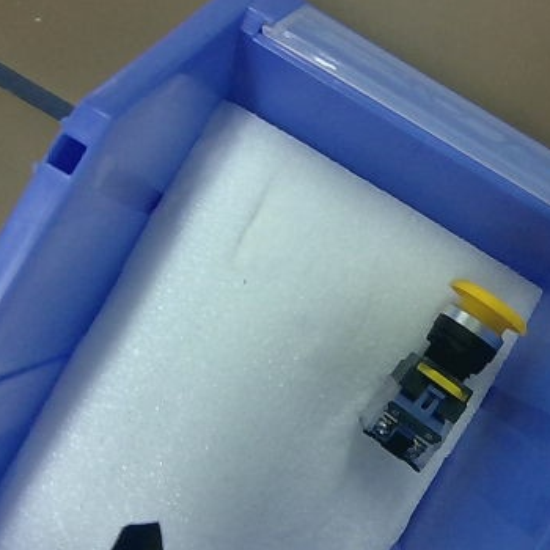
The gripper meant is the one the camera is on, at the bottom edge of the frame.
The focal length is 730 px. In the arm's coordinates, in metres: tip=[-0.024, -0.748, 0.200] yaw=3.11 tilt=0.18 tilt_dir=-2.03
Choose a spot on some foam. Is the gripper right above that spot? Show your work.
Foam: pixel (278, 285)
Going straight down, the gripper lands at: (326, 423)
Error right in the picture ≈ -0.020 m
Error up in the picture ≈ 0.063 m
Picture right, in the arm's axes = (cos(yaw), sin(yaw)) = (cos(3.11), sin(3.11)) = (-1.000, 0.032)
Picture up, in the arm's axes = (-sin(yaw), cos(yaw)) = (-0.032, -1.000)
Move = error right · picture right + error up · picture up = -0.020 · (-1.000, 0.032) + 0.063 · (-0.032, -1.000) = (0.018, -0.064) m
Target = tip + move = (-0.024, -0.748) + (0.018, -0.064) = (-0.006, -0.812) m
Distance to move = √(0.018² + (-0.064)²) = 0.066 m
Lined up (within 0.02 m)? 0.066 ≥ 0.02, so no
